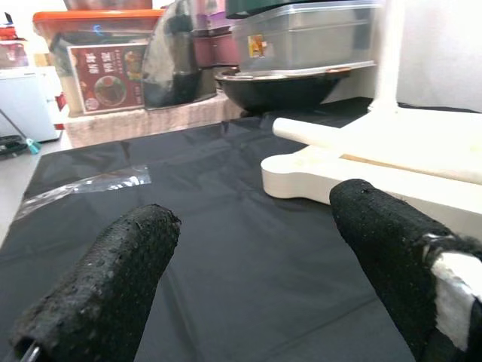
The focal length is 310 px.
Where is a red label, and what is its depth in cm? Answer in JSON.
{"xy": [108, 71], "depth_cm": 91.8}
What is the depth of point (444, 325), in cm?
6.0
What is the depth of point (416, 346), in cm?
7.0
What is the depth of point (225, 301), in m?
0.222
